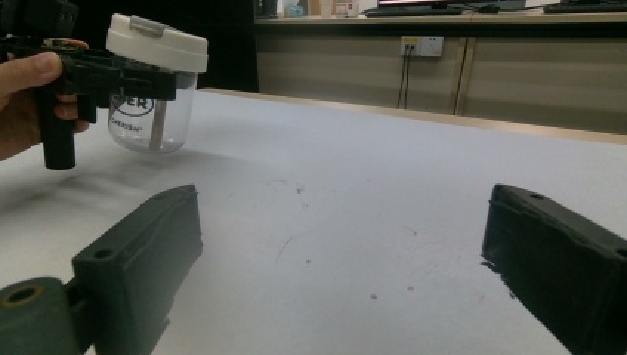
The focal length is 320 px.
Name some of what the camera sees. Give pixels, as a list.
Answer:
- clear cup [151,119]

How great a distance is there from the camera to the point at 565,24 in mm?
1155

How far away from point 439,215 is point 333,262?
9.4 cm

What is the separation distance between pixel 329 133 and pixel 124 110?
217 millimetres

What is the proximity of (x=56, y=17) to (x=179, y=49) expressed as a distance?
9.3cm

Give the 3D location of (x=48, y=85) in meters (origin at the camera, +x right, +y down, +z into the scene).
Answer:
(-0.201, -0.070, 0.242)

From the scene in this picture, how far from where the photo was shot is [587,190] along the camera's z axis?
0.850 ft

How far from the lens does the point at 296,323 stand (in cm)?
16.4

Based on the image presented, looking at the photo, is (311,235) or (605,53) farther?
(605,53)

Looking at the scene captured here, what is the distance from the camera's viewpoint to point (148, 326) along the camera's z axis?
0.068m

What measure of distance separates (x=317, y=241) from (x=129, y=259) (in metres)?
0.165

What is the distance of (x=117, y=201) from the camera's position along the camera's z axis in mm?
275

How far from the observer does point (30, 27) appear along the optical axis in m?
0.253

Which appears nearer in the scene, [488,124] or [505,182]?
[505,182]

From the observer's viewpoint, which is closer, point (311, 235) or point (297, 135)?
point (311, 235)

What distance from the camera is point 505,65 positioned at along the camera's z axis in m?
1.298

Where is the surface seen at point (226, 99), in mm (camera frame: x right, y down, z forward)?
(-147, -132, 548)

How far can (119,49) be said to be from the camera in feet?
0.870
